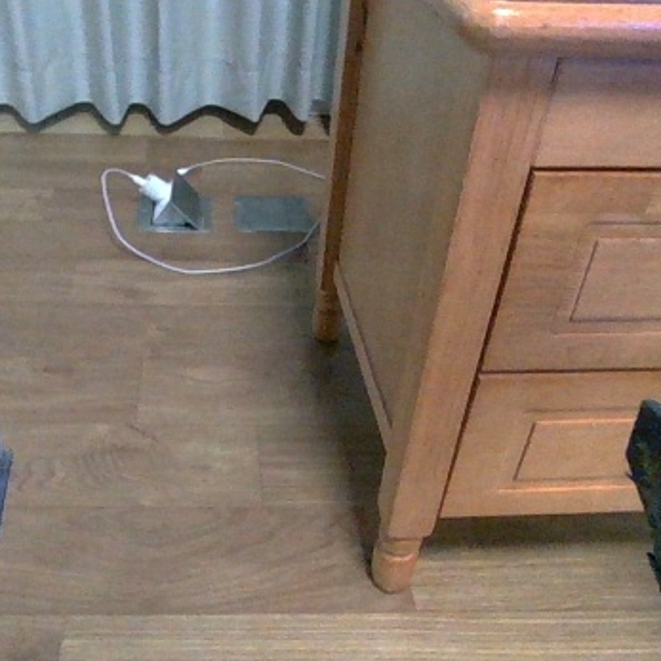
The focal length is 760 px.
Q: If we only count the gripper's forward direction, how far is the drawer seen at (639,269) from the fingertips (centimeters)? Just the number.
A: 32.1
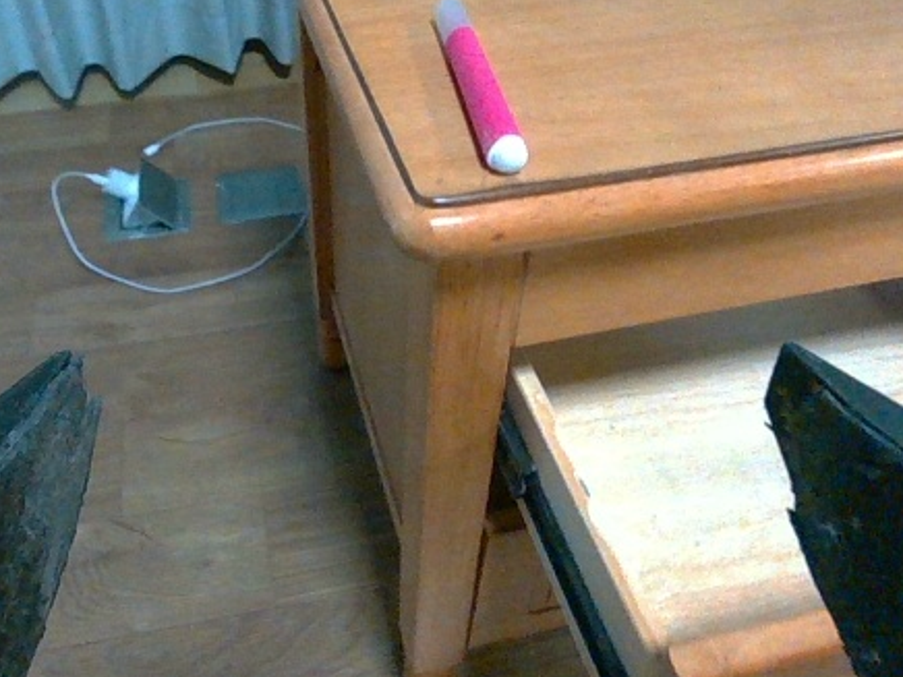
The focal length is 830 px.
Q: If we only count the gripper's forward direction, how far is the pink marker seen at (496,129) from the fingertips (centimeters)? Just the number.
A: 21.0
